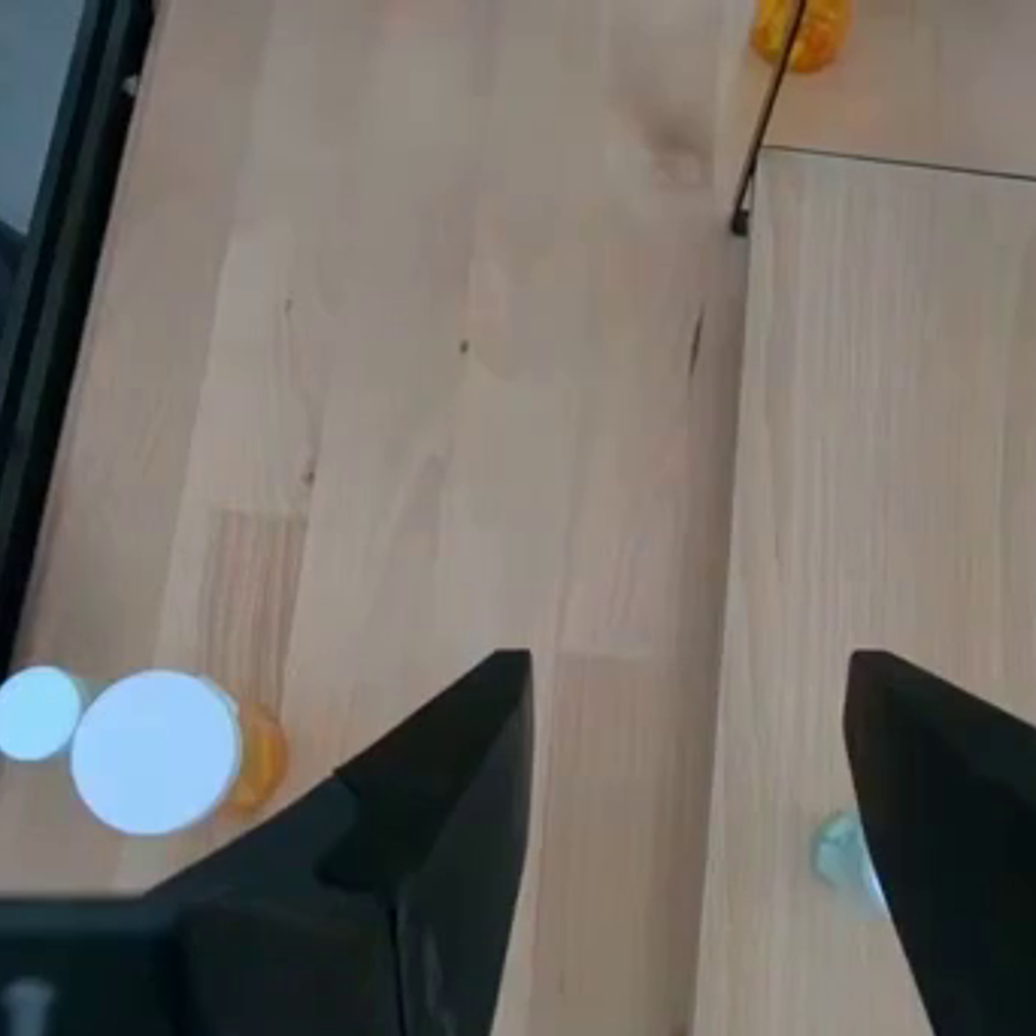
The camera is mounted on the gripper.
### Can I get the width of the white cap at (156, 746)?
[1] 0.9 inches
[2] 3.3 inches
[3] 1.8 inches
[3]

